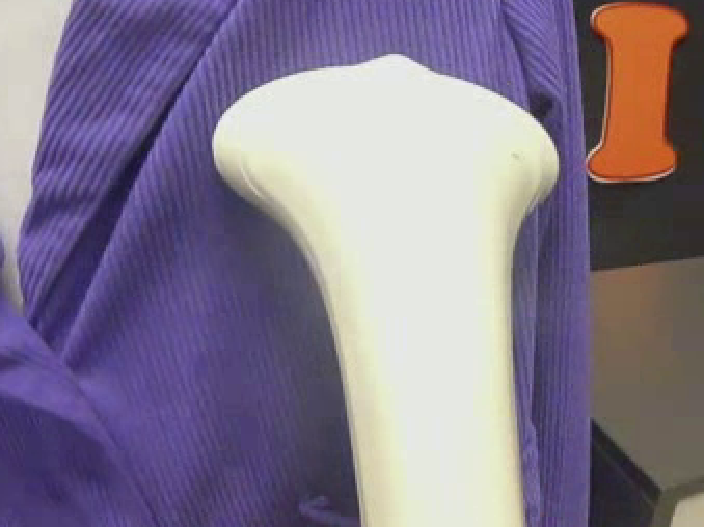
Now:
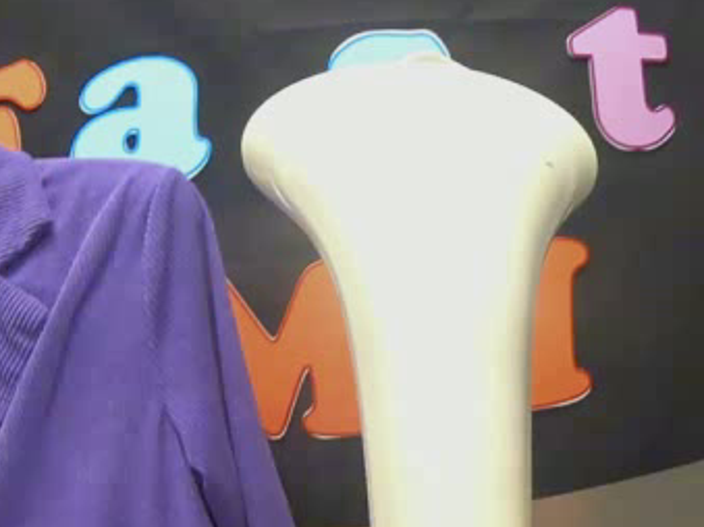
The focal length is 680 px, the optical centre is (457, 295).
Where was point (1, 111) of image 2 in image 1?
out of view
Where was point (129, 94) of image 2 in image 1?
out of view
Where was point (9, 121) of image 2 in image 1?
out of view
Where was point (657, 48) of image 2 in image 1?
out of view
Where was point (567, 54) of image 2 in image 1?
out of view
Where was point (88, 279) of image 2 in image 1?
out of view
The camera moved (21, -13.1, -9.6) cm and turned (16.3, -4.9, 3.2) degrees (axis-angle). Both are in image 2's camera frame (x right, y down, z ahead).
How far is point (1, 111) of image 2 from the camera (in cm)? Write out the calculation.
Same point in image 1: out of view, so can't triangulate
Depth ≈ 92.6 cm
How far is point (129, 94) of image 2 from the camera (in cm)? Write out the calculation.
Same point in image 1: out of view, so can't triangulate
Depth ≈ 96.7 cm
